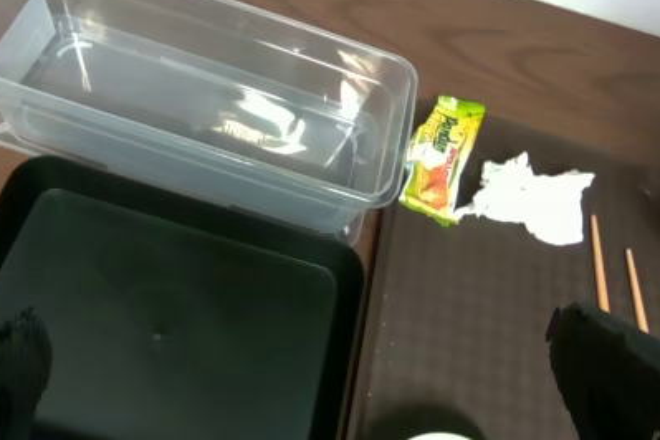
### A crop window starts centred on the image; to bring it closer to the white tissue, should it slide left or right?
right

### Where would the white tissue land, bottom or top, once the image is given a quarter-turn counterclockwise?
top

